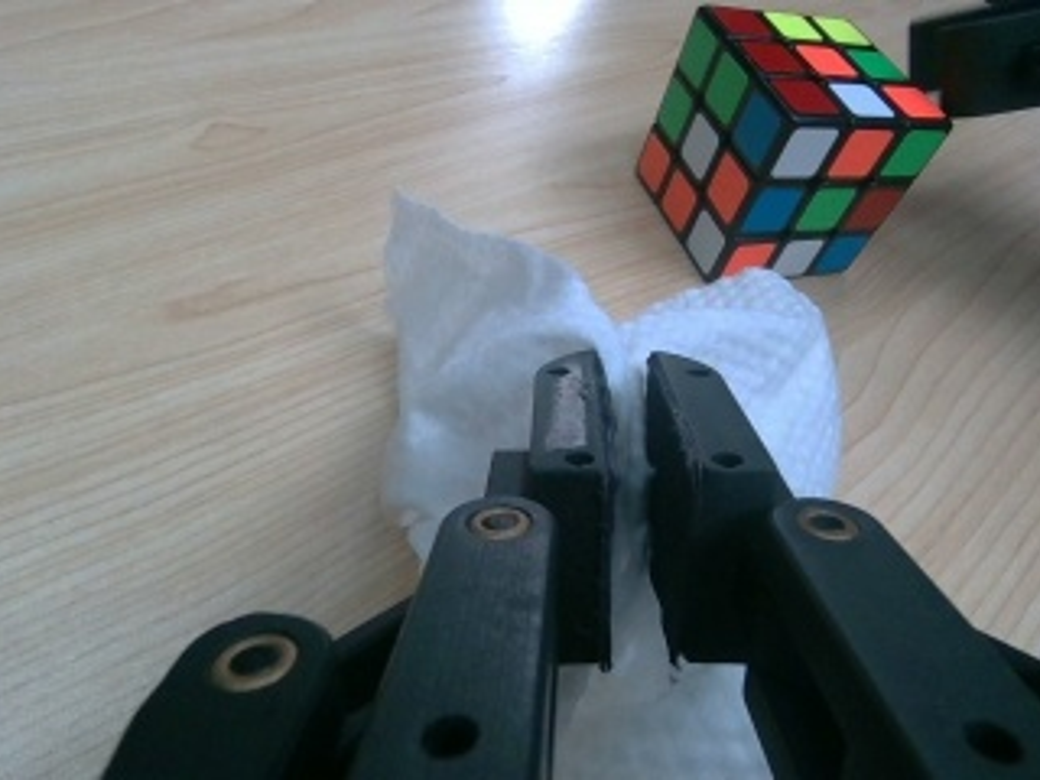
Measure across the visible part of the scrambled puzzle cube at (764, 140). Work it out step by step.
Real size ≈ 7.6 cm
Opposite edges: (672, 72), (879, 225)
Size in the image = sqrt((879 - 672)^2 + (225 - 72)^2) = 257 px
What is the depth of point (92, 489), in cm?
13.3
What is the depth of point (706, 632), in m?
0.080
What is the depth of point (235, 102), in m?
0.211
